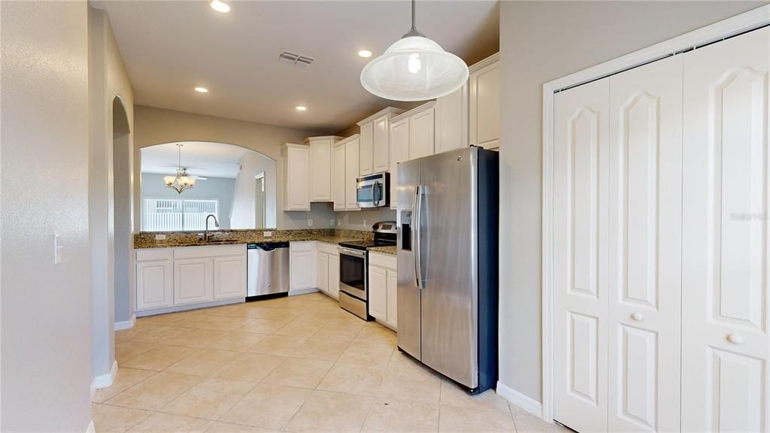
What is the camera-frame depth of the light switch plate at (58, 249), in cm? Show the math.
Opposite edges: (58, 234), (58, 264)
Physical size across the view ≈ 12.3 cm
Size in pixels = 264 − 234 = 30 px
Focal length ≈ 320 px
Depth = focal length × physical size / size in pixels = 320 × 12.3 / 30 = 131.2 cm
